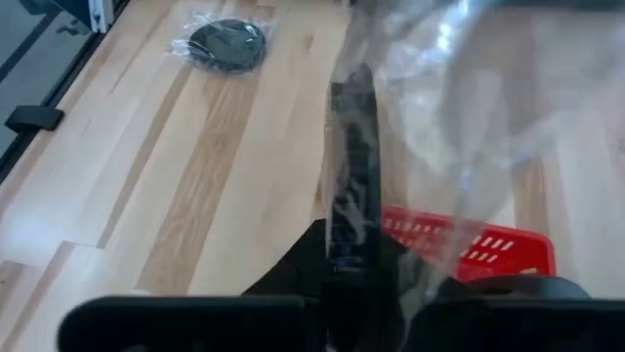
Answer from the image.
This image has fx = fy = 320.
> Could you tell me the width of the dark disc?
~9.5cm
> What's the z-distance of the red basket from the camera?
~22.2cm
